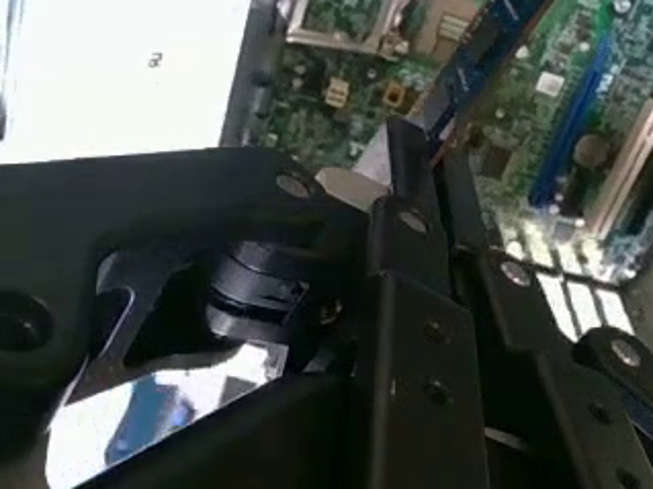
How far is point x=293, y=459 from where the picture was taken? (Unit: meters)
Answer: Around 0.077 m.
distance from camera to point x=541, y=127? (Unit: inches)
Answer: Somewhere near 17.5 in.
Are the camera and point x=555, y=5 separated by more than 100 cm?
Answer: Nope
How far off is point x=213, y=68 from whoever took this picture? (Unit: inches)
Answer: Somewhere near 11.5 in.
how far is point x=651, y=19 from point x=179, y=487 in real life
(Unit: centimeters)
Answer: About 41.0 cm apart.
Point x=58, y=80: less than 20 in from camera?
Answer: Yep
